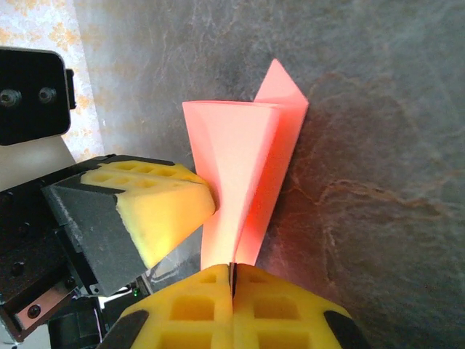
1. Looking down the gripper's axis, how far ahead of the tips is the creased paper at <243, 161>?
About 0.021 m along the axis.
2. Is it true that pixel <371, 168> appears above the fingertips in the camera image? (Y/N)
Y.
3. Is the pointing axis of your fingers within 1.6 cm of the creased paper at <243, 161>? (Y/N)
N
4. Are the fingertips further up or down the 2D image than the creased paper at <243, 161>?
In the 2D image, the fingertips appear further down.
